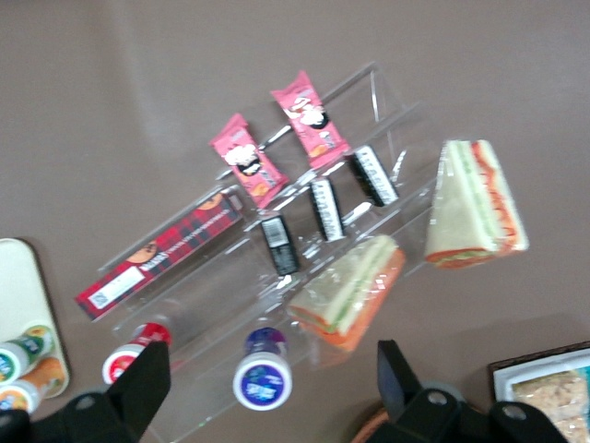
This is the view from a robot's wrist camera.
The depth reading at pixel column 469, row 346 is 597 mm.
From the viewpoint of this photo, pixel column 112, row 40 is 521 mm away.
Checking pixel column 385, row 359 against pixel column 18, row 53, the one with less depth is pixel column 385, row 359.
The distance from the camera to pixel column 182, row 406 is 562 mm.
